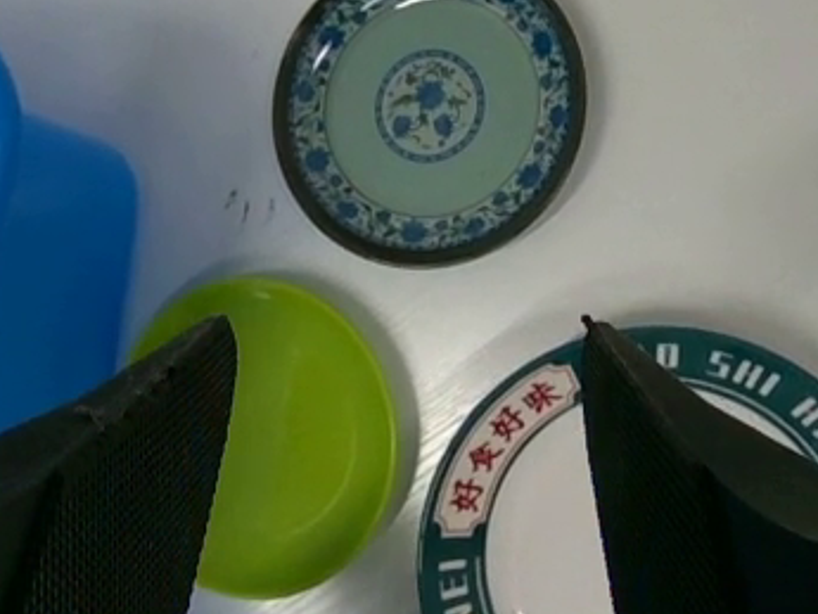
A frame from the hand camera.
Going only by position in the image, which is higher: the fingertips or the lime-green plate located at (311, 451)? The fingertips
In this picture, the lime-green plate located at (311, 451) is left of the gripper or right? Left
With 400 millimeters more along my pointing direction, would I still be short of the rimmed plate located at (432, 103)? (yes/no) No
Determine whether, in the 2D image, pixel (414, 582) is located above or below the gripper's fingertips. Below
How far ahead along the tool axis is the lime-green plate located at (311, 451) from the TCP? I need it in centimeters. 11.9 centimeters
